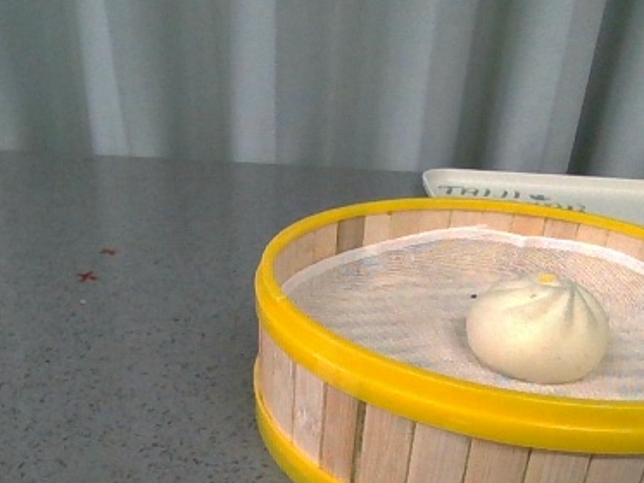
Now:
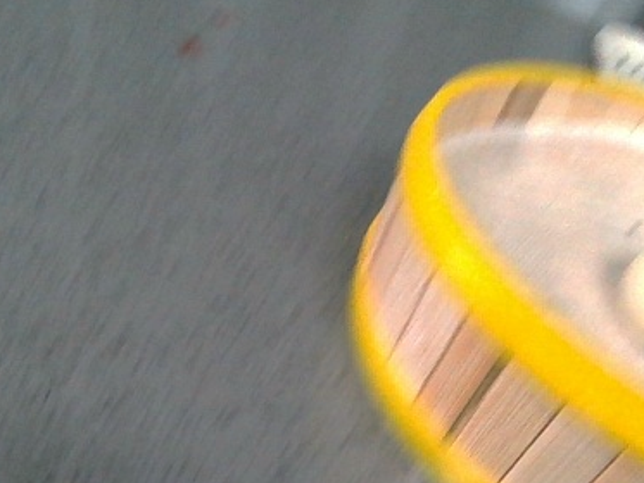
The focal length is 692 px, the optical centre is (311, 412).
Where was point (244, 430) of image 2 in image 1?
out of view
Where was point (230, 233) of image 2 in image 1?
[146, 396]
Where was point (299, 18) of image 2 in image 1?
[174, 233]
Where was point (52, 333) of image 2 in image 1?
out of view
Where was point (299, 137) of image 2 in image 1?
[190, 314]
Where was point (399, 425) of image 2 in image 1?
out of view
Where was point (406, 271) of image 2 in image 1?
[283, 371]
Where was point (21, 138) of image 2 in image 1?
out of view
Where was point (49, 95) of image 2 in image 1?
out of view
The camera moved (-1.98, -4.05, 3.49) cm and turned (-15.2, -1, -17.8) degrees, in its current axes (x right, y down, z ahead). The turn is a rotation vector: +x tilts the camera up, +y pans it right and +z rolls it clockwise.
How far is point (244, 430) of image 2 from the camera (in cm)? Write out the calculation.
In image 1: out of view, so can't triangulate
Estimated depth ≈ 20.2 cm
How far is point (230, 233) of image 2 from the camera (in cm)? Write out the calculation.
In image 1: (146, 396)
Lens distortion: small
Corrected for the turn = (146, 396) rotated by (15.2, 1, 17.8) degrees = (193, 159)
Parallax in y = 159 - 233 = -74 px
Pixels from centre = 159 - 412 = -253 px
Depth = (focal length · move down - pixels from centre · move ahead) / parallax = (692 · (-4.05) - (-253) · 3.49) / (-74) = (-2802.6 - (-882.97)) / (-74) = -1919.63 / (-74) = 25.9 cm
